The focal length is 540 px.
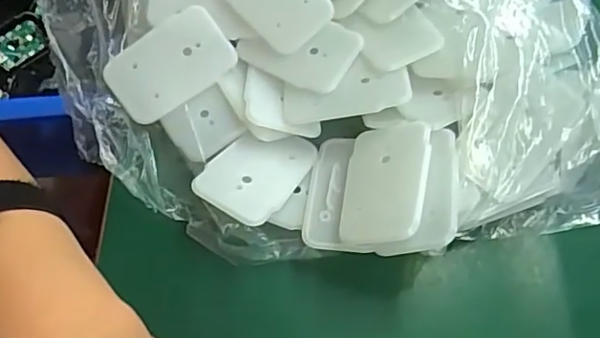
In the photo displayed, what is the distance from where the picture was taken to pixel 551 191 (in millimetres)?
280

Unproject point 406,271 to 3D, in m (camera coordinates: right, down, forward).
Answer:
(0.057, 0.055, 0.290)

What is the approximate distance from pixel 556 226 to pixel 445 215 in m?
0.088

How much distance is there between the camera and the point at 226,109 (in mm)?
305

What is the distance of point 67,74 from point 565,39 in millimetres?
265

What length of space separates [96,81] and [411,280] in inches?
8.06

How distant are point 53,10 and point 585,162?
0.964 ft

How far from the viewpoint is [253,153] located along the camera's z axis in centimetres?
29.5

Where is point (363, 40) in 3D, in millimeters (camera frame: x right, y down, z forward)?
(35, -71, 300)

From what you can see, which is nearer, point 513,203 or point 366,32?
point 513,203

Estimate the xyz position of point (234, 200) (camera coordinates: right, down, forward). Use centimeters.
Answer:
(-3.3, 1.6, 27.5)

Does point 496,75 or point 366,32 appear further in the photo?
point 366,32

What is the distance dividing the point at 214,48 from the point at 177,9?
31mm

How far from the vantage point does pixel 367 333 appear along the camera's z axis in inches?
11.20

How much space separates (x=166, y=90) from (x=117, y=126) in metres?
0.034

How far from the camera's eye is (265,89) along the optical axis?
307mm

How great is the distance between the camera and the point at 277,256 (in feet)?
0.930

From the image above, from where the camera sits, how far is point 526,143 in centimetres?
26.9

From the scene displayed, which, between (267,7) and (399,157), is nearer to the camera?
(399,157)

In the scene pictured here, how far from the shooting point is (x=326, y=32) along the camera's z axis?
0.306 metres

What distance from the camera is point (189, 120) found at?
0.304 metres
